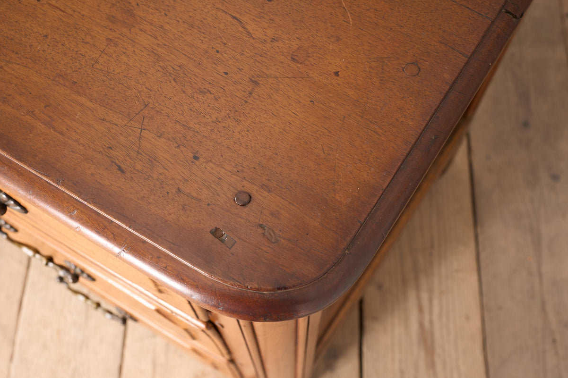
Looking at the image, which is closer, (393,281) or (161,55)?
(161,55)

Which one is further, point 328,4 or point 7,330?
point 7,330

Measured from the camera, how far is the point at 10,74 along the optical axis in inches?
17.0

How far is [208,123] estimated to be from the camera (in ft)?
1.39

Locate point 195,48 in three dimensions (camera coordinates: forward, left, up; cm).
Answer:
(45, 8, 13)

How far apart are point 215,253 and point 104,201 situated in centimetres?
10

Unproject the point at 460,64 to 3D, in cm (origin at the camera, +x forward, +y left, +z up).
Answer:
(45, -16, 11)

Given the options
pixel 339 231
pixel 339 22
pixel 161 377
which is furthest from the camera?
pixel 161 377

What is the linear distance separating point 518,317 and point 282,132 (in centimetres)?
80

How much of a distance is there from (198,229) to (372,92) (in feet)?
0.64

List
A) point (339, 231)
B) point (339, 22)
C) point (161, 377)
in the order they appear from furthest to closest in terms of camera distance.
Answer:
point (161, 377) → point (339, 22) → point (339, 231)

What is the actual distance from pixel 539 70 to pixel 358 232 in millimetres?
1021

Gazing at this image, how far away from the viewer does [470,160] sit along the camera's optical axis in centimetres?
112

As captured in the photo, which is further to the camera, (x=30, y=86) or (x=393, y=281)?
(x=393, y=281)

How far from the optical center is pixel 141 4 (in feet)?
1.54

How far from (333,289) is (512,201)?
0.85 m

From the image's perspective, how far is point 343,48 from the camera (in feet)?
1.50

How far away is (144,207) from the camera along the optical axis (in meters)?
0.39

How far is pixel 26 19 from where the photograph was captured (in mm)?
457

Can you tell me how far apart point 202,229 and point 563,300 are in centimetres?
91

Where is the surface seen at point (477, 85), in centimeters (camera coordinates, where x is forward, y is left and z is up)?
(46, -18, 10)

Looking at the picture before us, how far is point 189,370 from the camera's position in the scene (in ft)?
3.17

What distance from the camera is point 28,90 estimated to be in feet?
1.40
